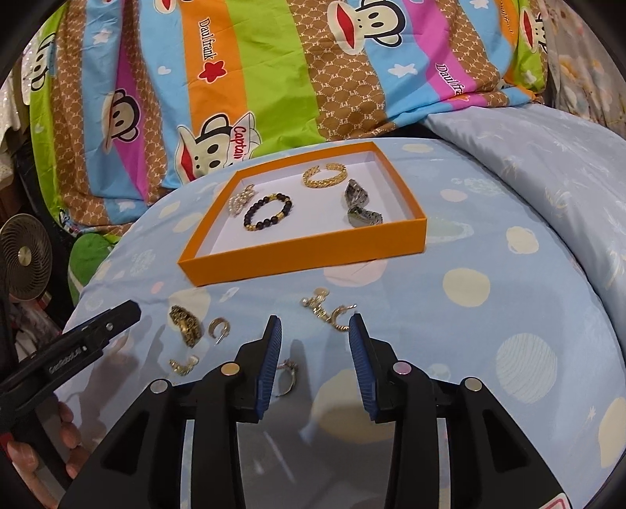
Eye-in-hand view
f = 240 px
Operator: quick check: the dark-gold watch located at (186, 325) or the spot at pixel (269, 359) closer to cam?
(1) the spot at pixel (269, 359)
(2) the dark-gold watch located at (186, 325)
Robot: 1
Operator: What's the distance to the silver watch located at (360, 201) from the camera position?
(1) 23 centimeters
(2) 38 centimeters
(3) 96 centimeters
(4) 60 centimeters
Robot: 1
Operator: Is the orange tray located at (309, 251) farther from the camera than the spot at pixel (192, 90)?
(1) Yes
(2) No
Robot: 2
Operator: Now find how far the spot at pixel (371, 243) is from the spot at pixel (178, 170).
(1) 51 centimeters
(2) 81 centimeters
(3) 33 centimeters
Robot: 1
